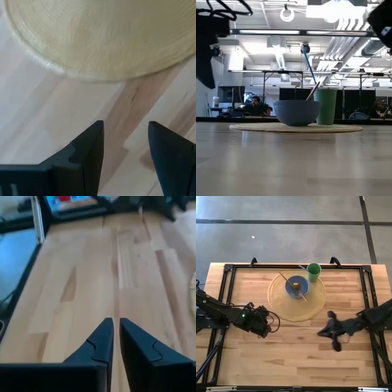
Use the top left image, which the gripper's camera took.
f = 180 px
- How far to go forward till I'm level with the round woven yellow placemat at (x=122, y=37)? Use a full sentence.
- Depth-wise, along the approach, the round woven yellow placemat at (x=122, y=37) lies in front of the fingers by 5.2 inches.
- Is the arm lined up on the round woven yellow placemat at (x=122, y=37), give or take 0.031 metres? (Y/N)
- N
